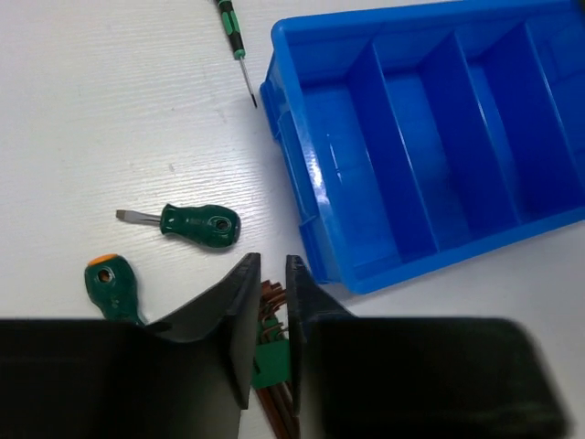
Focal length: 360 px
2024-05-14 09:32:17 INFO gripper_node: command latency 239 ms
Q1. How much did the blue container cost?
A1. The photo can't tell me its price.

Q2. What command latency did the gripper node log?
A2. 239 ms

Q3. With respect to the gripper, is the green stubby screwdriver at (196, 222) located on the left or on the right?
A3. left

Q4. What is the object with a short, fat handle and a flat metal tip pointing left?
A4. A stubby flathead screwdriver.

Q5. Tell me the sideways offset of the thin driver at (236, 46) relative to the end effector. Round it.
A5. left: 0.04 m

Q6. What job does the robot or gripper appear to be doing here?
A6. Probably sorting or putting away hand tools.

